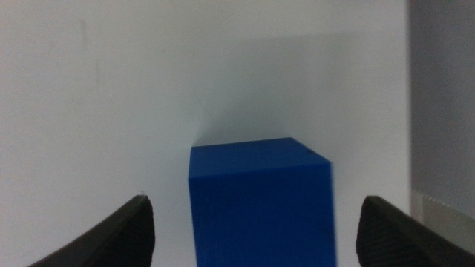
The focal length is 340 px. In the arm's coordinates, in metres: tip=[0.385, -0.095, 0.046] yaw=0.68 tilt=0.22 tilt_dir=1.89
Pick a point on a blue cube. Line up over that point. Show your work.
Blue cube: at (260, 202)
Where the gripper would land: (256, 222)
Offset right in the image ≈ 0.001 m
Offset up in the image ≈ 0.009 m
Image right, in the arm's axes = (cos(yaw), sin(yaw)) = (cos(0.68), sin(0.68)) = (0.778, 0.629)
Image up, in the arm's axes = (-sin(yaw), cos(yaw)) = (-0.629, 0.778)
Move = offset right * image right + offset up * image up = 0.001 * (0.778, 0.629) + 0.009 * (-0.629, 0.778) = (-0.005, 0.008) m
Target = tip + move = (0.385, -0.095) + (-0.005, 0.008) = (0.380, -0.087) m
Length of the move = sqrt((-0.005)^2 + 0.008^2) = 0.009 m
Lined up before the move (within 0.02 m)? 0.009 < 0.02, so yes
